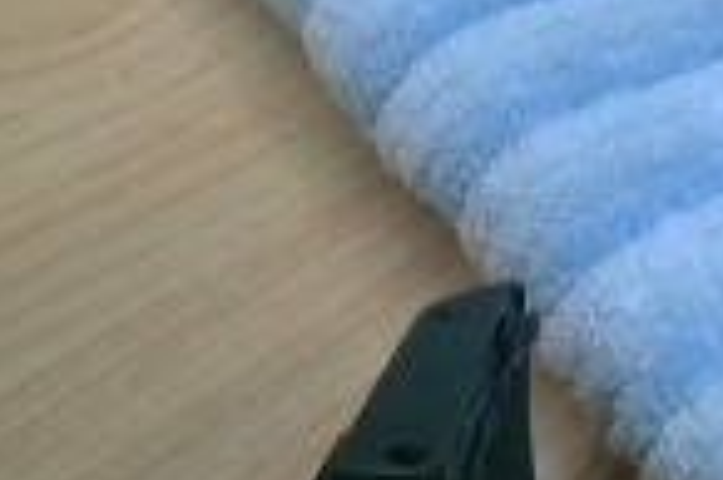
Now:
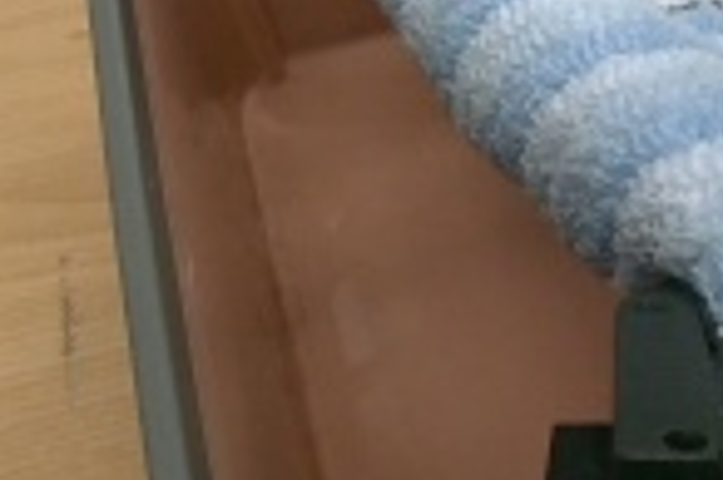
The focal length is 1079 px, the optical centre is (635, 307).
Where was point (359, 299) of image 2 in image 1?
out of view
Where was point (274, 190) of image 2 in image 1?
out of view
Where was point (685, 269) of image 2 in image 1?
moved
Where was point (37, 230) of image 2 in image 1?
out of view
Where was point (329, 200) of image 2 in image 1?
out of view
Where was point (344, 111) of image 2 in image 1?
out of view
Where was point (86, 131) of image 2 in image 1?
out of view
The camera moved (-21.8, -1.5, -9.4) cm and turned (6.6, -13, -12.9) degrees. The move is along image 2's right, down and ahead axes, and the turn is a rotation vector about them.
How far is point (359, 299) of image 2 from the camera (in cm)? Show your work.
In image 1: out of view, so can't triangulate
Estimated depth: about 24.4 cm
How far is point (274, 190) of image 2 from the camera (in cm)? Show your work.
In image 1: out of view, so can't triangulate
Estimated depth: about 26.1 cm
